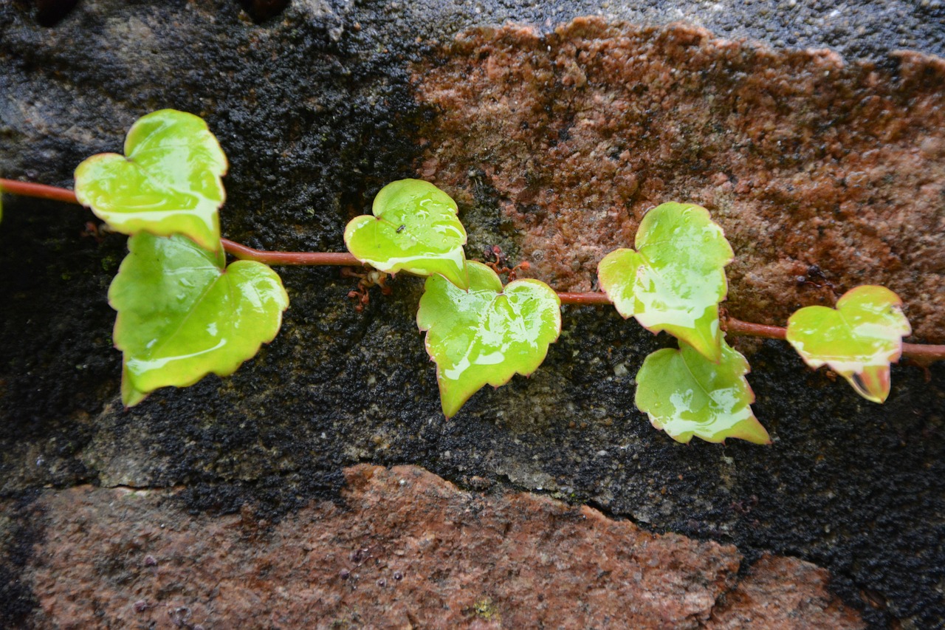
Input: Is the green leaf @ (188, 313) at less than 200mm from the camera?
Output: yes
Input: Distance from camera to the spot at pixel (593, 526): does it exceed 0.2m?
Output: no
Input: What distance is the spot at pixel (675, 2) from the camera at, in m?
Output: Around 0.150m.
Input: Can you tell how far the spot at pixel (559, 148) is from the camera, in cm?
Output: 15.3cm, roughly.
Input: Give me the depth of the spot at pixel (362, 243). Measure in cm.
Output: About 14.1cm.
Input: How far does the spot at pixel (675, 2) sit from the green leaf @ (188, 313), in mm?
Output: I get 124mm.
